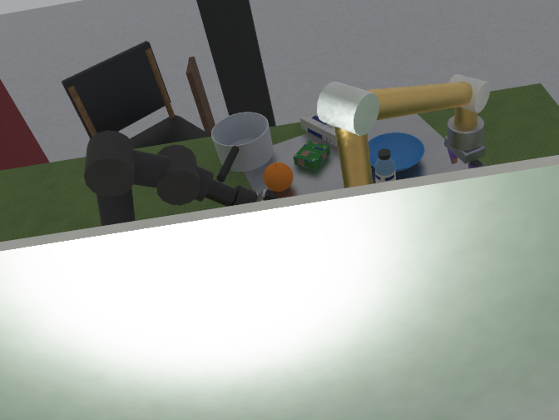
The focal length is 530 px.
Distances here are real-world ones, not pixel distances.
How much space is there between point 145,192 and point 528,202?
1112 millimetres

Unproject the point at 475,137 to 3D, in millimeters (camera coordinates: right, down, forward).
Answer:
(411, -151, 1097)

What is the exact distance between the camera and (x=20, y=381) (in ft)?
3.282

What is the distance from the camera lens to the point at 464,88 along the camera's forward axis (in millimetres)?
1007

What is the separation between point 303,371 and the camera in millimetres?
1021

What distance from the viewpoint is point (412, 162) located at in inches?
56.77

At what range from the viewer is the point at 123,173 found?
3.426 feet

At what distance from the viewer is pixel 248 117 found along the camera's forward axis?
1625 mm

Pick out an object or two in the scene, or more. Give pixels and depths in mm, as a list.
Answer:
- pot [242,134]: 1666 mm
- box [311,155]: 1511 mm
- bowl [400,148]: 1502 mm

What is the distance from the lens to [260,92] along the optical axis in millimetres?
2895

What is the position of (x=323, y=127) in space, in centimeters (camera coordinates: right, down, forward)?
(13.0, -24.5, 158.1)

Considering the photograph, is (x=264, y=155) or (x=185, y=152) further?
(x=264, y=155)

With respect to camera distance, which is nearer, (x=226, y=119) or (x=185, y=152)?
(x=185, y=152)

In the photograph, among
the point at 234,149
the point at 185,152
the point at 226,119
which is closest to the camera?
the point at 185,152

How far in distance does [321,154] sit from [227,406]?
729 mm

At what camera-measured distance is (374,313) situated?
90.7 centimetres

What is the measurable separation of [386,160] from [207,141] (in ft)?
2.126

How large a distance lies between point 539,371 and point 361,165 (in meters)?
0.616
